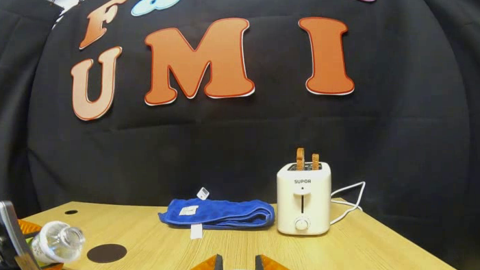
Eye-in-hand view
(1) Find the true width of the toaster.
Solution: Looks like 11.2 cm.
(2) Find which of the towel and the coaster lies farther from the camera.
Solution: That would be the towel.
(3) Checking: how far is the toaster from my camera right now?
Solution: It's roughly 41.5 cm from the lens.
